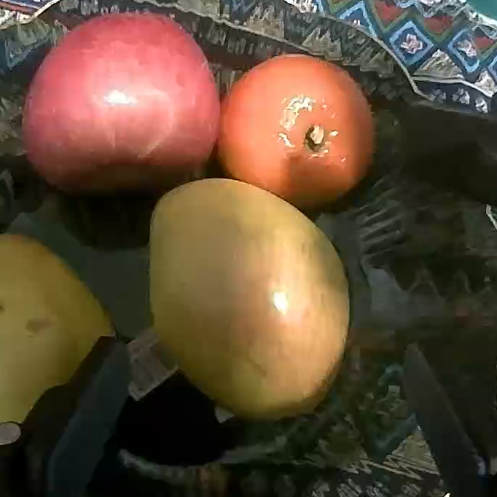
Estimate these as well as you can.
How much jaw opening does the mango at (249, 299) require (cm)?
6.3
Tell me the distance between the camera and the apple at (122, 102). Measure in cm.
12.9
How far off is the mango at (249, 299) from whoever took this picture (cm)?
12.3
